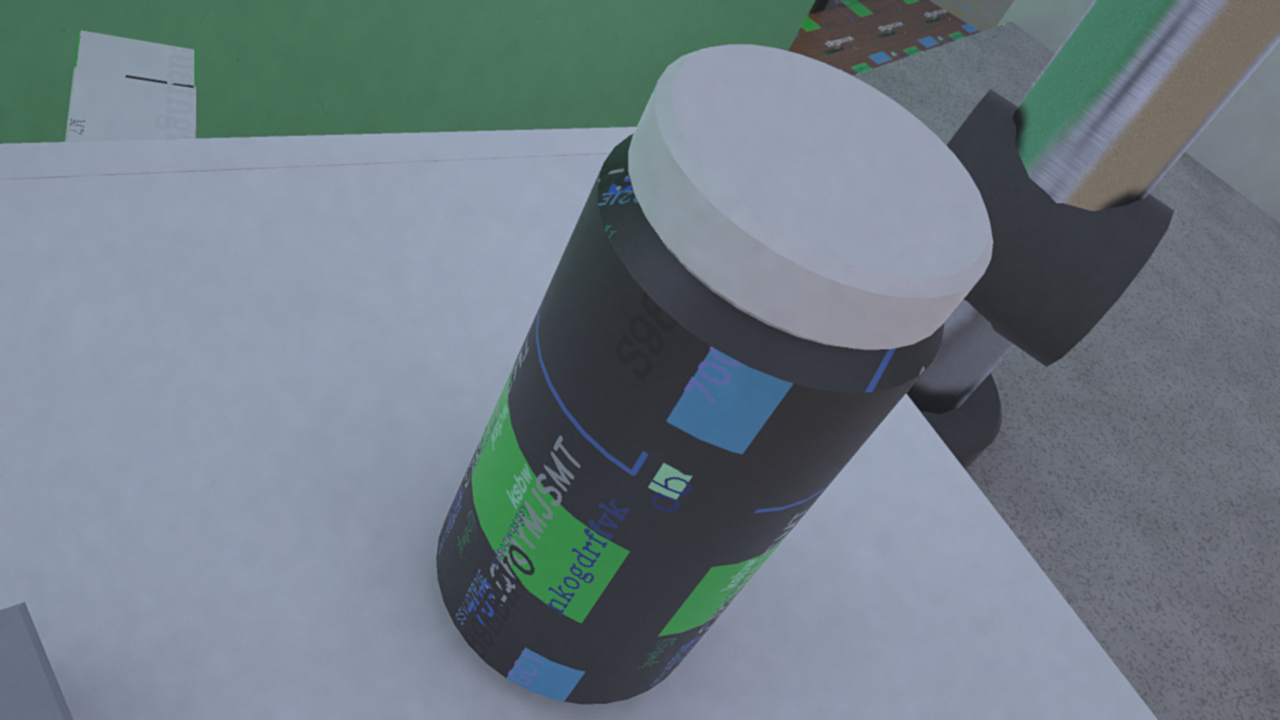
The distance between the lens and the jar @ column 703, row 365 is 16.1 centimetres.
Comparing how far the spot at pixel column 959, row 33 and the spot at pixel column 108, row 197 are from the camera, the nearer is the spot at pixel column 108, row 197.
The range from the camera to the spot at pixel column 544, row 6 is 100.2 centimetres.
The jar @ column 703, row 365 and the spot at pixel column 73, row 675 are 13.6 centimetres apart.
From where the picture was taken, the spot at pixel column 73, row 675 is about 20.4 centimetres away.
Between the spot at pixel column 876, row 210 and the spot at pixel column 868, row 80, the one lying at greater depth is the spot at pixel column 868, row 80.
